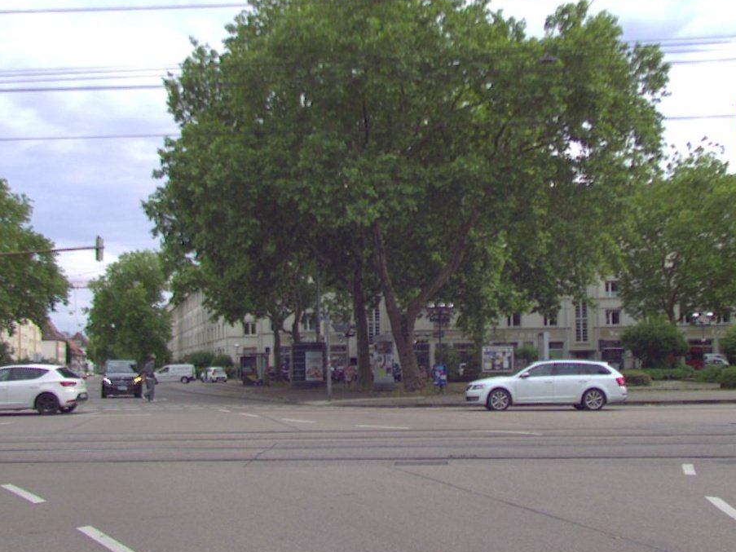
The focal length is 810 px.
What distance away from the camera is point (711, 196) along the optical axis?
6398 cm

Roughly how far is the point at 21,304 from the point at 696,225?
54550 mm

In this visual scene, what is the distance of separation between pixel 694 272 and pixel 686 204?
7.98m

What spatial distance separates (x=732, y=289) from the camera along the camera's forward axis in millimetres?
56311

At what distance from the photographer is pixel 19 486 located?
9489 mm

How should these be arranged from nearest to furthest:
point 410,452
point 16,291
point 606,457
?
point 606,457
point 410,452
point 16,291

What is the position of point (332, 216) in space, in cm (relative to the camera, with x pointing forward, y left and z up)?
(3116, 136, 217)

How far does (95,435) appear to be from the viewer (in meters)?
16.4

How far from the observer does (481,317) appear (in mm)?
45080

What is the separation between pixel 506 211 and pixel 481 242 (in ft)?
5.86

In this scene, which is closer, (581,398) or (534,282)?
(581,398)

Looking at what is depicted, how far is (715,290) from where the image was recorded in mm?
59670

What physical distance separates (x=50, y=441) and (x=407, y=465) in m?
8.23

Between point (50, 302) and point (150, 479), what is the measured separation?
6291 cm

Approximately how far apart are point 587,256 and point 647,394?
29.2 feet

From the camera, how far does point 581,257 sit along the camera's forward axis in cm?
3105

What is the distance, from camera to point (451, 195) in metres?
32.2

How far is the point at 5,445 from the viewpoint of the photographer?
14.7 m

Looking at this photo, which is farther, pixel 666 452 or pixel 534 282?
pixel 534 282

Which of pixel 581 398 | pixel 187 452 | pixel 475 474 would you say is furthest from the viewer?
pixel 581 398

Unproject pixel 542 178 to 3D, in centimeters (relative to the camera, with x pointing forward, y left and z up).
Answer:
(3059, -646, 347)

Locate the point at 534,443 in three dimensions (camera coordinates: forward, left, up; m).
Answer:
(12.86, -2.66, -2.61)

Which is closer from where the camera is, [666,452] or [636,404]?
[666,452]
